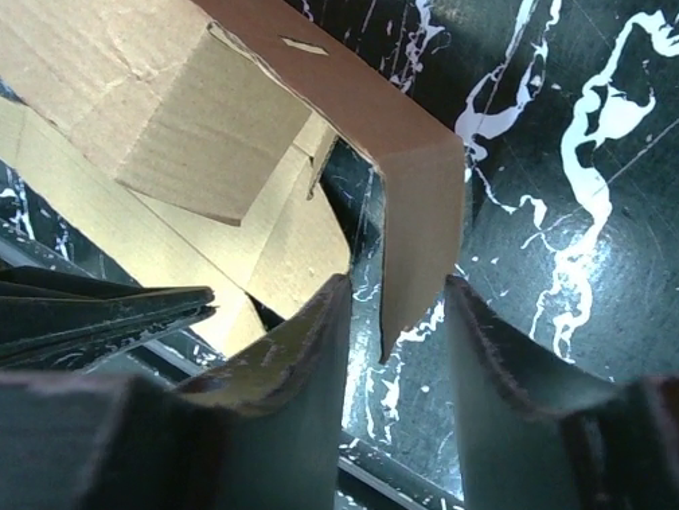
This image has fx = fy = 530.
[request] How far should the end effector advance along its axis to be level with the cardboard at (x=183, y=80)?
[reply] 3.0 cm.
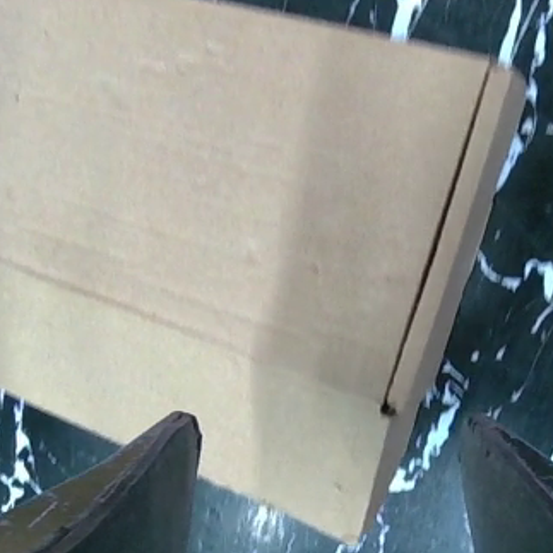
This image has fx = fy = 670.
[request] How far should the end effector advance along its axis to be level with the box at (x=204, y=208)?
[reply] 7.1 cm.
